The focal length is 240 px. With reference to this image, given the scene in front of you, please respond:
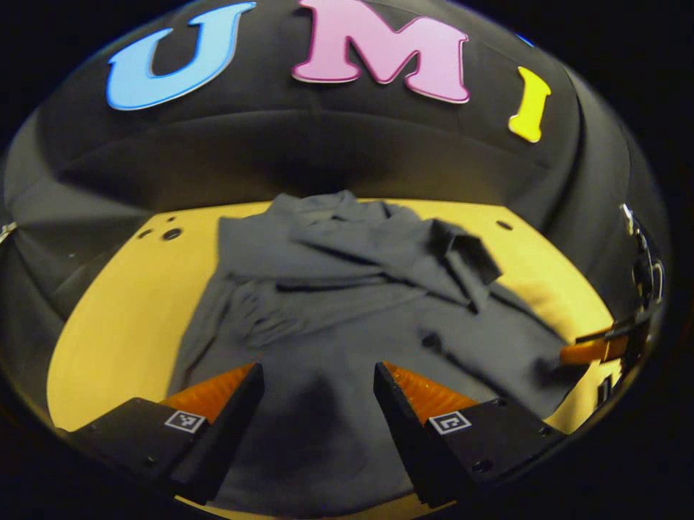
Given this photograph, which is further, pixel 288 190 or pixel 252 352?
pixel 288 190

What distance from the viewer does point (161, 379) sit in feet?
0.52

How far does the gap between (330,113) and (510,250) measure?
0.48 meters

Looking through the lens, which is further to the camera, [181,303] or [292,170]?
[292,170]

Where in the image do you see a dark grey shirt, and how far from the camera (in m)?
(357,303), 0.270 m

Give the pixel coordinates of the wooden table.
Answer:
(127, 310)

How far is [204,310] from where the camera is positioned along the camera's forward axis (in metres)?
0.24

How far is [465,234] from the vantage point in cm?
27.9

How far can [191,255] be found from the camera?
338mm

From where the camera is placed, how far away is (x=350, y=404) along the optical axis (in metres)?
0.17

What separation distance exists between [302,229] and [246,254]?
4.41 inches

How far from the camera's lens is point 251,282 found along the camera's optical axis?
0.28 m

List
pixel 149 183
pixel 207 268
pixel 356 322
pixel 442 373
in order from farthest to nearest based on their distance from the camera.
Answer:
1. pixel 149 183
2. pixel 207 268
3. pixel 356 322
4. pixel 442 373

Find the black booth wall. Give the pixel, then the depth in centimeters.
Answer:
(307,159), 44.6 centimeters

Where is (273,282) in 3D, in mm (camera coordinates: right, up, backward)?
(-94, -33, -284)

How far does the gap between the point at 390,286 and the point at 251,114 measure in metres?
0.42

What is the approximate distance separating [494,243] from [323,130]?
435 millimetres

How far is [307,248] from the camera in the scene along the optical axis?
0.34 metres

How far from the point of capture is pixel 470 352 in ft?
0.67

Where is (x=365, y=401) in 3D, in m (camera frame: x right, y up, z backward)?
(0.021, -0.144, -0.173)
